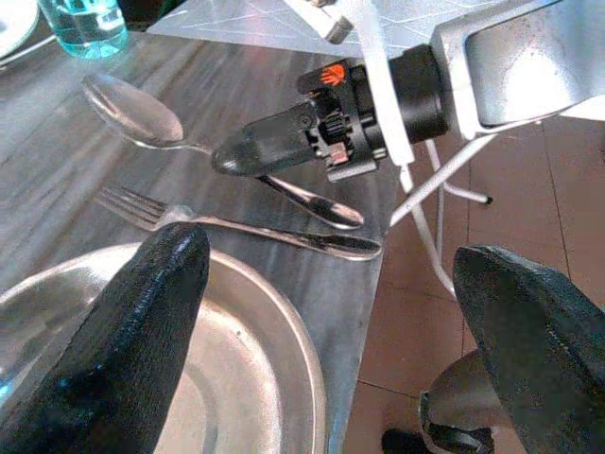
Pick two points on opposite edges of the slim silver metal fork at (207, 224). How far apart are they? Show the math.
Real size ~ 18.1 cm
Edges: (95, 200), (370, 259)
Apparent size = sqrt((370 - 95)**2 + (259 - 200)**2) = 281 px
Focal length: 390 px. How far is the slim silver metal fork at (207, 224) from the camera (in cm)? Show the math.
Depth = focal length * real size / apparent size = 390 * 18.1 / 281 = 25.1 cm
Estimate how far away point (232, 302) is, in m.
0.191
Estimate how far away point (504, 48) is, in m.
0.155
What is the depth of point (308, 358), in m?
0.159
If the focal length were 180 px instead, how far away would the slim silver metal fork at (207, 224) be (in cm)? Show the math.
Depth = focal length * real size / apparent size = 180 * 18.1 / 281 = 11.6 cm
